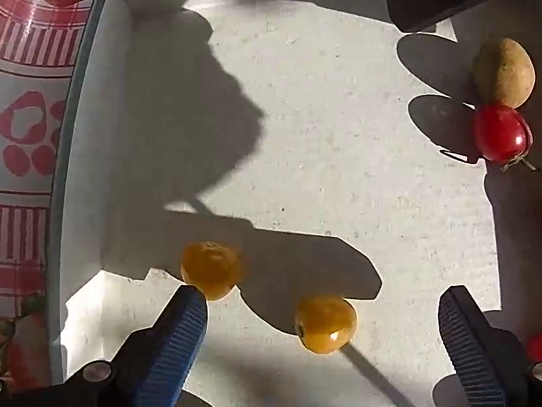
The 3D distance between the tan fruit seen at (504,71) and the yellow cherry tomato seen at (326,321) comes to 0.111 metres.
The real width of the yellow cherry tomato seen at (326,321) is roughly 0.020 metres.
